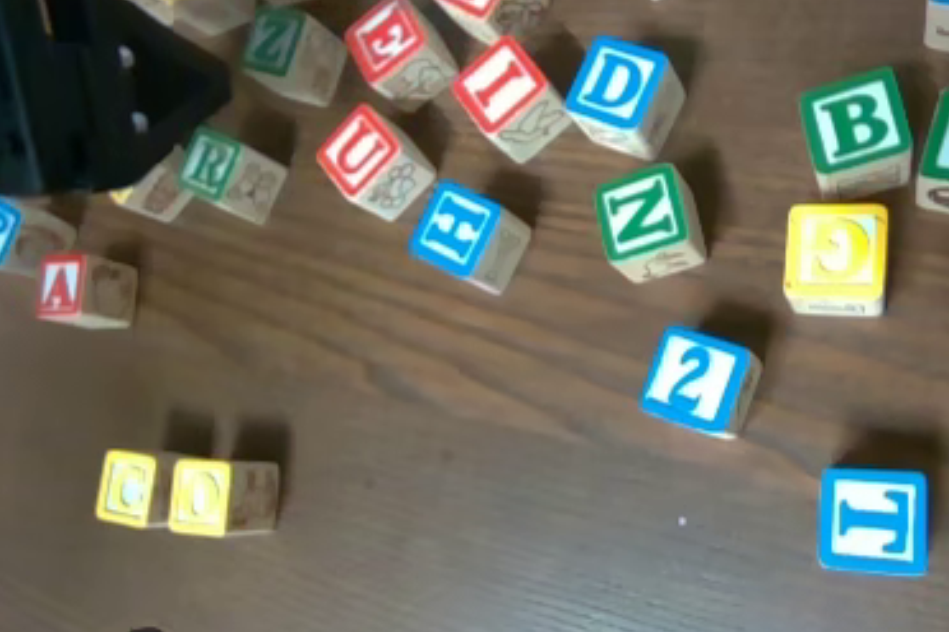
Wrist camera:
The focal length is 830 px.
Question: Which sideways nudge to the blue-edged cube at (873,500) is the risky one with the blue-faced cube at (702,368) nearby, right or left from the camera's view?
Answer: left

Question: Would 'it's to the right of the blue-faced cube at (702,368)' be a correct hint for locating the blue-edged cube at (873,500) in this photo?
Answer: yes

Question: If the yellow cube at (832,233) were slid straight up to the top edge of the photo, would it still be in the right half?
Answer: yes

Question: In photo terms, if a rope tied to the yellow cube at (832,233) is pulled leftwards, does the yellow cube at (832,233) move away from the centre or toward the centre?
Answer: toward the centre

Question: If a horizontal line sweeps up the photo from its bottom edge, which would it touch first, the yellow cube at (832,233) or the blue-edged cube at (873,500)?
Answer: the blue-edged cube

